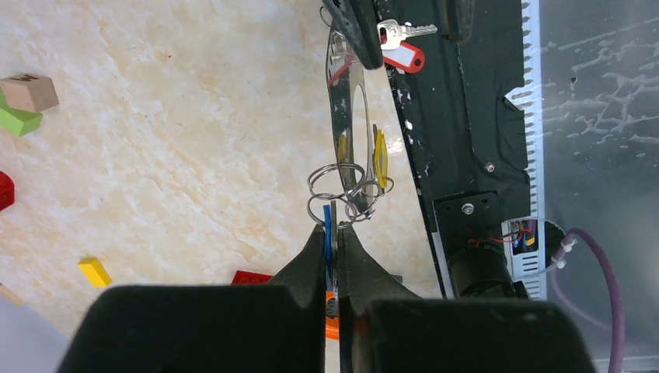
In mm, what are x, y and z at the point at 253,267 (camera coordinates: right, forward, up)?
(-117, 482, -116)

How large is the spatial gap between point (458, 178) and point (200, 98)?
11.43 inches

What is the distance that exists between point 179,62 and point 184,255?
27.5 centimetres

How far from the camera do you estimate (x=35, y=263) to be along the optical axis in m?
0.53

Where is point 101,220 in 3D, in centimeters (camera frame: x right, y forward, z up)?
(-32.5, 46.3, -4.7)

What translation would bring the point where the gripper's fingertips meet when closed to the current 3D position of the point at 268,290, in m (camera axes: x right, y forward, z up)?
(-0.007, -0.116, 0.009)

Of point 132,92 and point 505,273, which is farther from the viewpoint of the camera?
point 505,273

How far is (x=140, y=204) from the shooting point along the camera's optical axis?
440mm

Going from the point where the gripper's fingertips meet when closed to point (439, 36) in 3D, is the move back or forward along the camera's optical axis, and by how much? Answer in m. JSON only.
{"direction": "forward", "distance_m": 0.149}

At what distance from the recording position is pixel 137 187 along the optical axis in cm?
42.5

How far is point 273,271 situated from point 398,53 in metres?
0.33

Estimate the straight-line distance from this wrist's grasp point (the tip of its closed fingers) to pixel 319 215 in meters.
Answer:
0.27

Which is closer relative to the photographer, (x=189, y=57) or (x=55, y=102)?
(x=189, y=57)

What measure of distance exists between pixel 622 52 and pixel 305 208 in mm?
343

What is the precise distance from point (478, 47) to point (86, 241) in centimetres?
56.6

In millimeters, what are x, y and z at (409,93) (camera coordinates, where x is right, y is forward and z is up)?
(72, 327, 91)

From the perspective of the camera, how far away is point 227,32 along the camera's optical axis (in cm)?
31.5

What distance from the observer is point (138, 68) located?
342mm

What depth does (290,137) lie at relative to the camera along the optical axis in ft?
1.20

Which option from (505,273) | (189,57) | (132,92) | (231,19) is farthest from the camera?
(505,273)

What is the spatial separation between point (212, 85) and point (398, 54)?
189 mm

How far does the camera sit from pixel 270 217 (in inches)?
16.89

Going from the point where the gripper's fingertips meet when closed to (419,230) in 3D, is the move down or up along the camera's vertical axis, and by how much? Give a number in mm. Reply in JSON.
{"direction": "down", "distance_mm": 35}

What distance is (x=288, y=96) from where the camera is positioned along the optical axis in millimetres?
343

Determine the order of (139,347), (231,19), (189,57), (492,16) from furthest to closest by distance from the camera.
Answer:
1. (189,57)
2. (231,19)
3. (492,16)
4. (139,347)

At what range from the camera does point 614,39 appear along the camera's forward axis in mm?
281

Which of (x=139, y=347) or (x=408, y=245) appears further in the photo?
(x=408, y=245)
